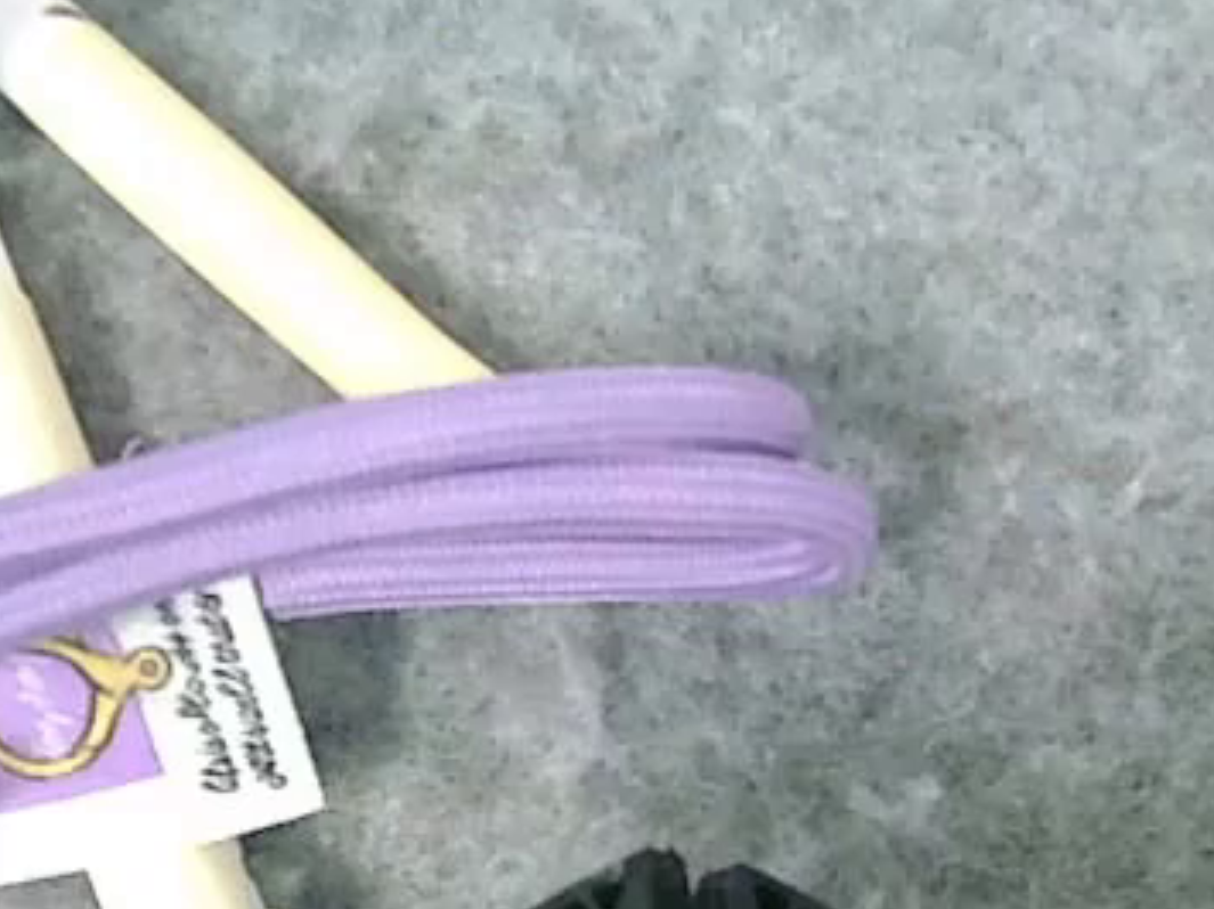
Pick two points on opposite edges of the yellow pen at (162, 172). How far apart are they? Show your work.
Physical size ≈ 1.2 cm
Opposite edges: (125, 211), (211, 123)
Apparent size = √((211 − 125)² + (211 − 123)²) = 123 px
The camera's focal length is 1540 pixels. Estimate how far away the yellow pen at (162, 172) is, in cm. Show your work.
Depth = focal length × physical size / apparent size = 1540 × 1.2 / 123 = 15.0 cm
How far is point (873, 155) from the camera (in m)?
0.152
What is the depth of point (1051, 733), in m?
0.141
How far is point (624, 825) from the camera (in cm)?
14.1
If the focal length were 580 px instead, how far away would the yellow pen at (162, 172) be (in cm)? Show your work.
Depth = focal length × physical size / apparent size = 580 × 1.2 / 123 = 5.7 cm
